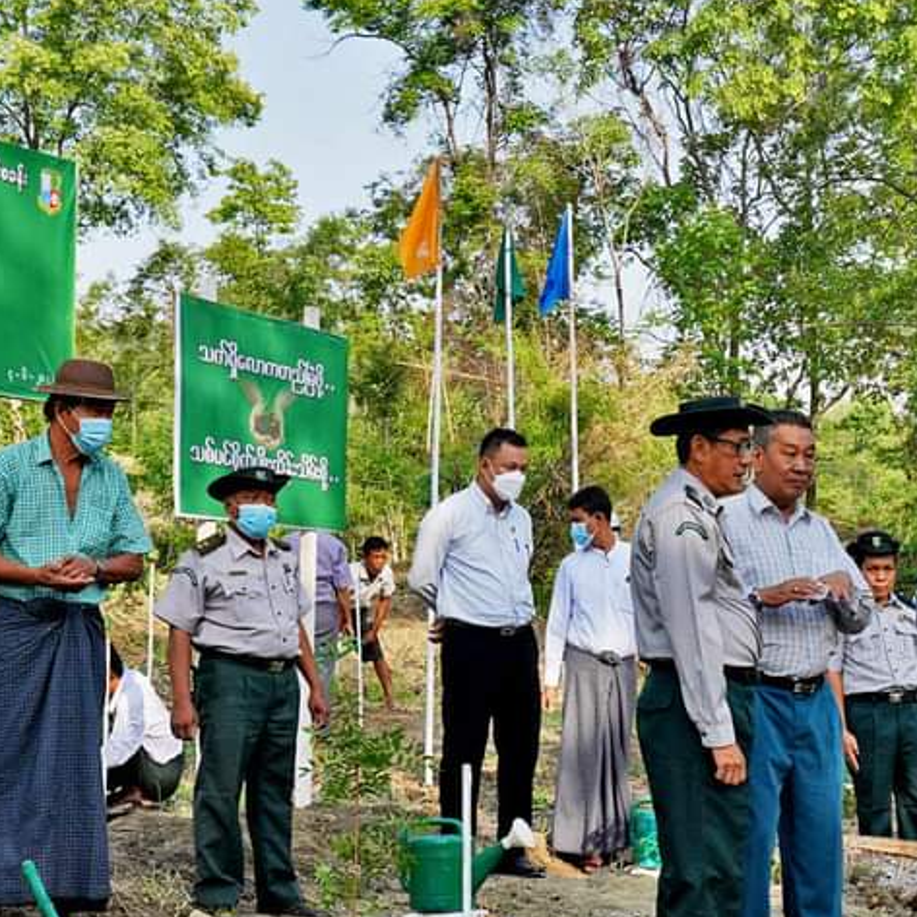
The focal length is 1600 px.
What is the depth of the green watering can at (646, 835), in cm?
850.0
